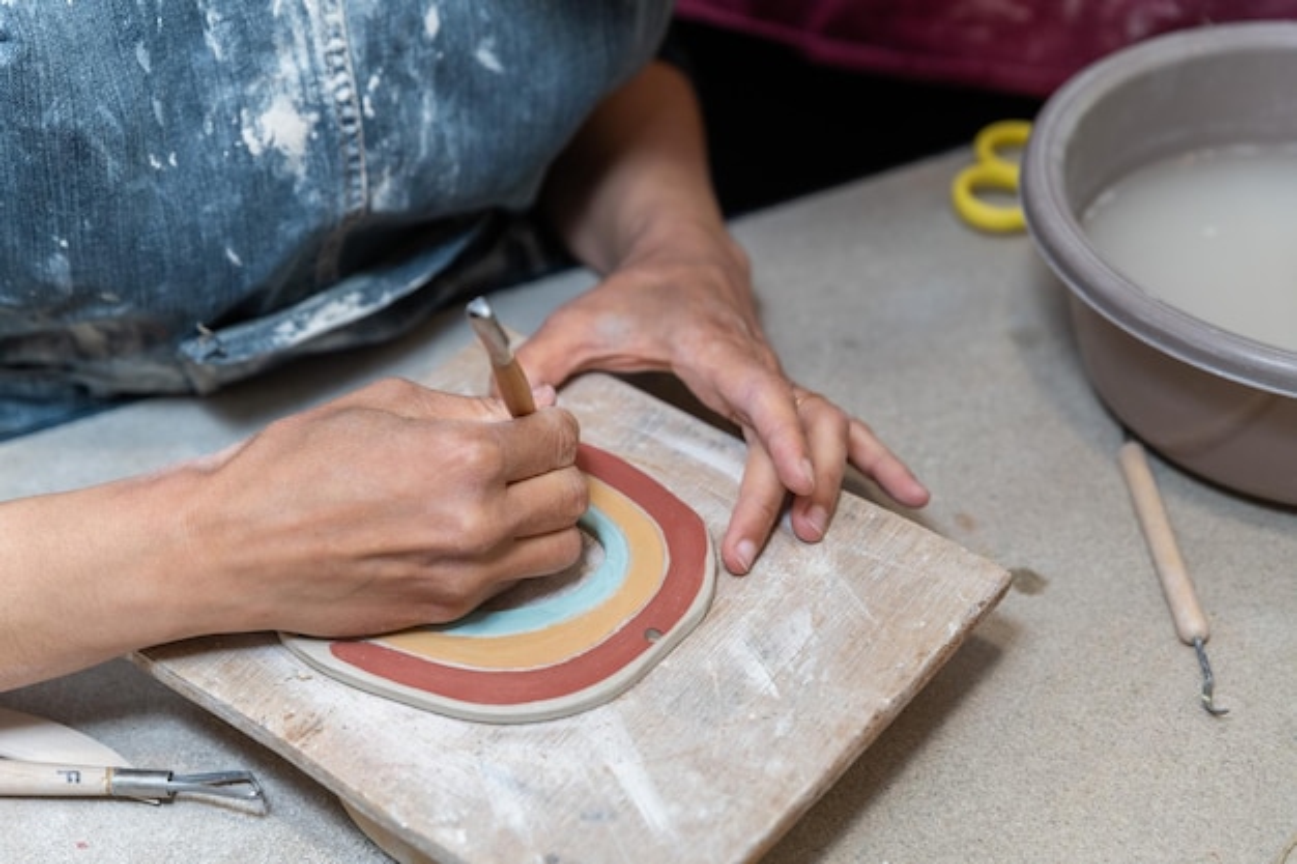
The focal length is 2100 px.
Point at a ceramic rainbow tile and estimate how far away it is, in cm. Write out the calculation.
Pixel: (552, 618)
Endpoints: (373, 693), (709, 543)
Apparent span = sqrt((709 - 373)**2 + (693 - 543)**2) = 368 px
Actual span ~ 14.9 cm
Distance = focal length * actual span / apparent span = 2100 * 14.9 / 368 = 85.0 cm
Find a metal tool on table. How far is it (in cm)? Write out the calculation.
Pixel: (1169, 564)
Endpoints: (1128, 442), (1219, 715)
Apparent span = sqrt((1219 - 1128)**2 + (715 - 442)**2) = 288 px
Actual span ~ 13.3 cm
Distance = focal length * actual span / apparent span = 2100 * 13.3 / 288 = 97.0 cm
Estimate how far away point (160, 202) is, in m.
0.92
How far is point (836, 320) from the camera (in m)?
1.13
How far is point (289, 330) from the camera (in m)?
1.01
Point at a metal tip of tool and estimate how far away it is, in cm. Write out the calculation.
Pixel: (185, 786)
Endpoints: (112, 784), (264, 792)
Apparent span = sqrt((264 - 112)**2 + (792 - 784)**2) = 152 px
Actual span ~ 6.2 cm
Distance = focal length * actual span / apparent span = 2100 * 6.2 / 152 = 85.7 cm
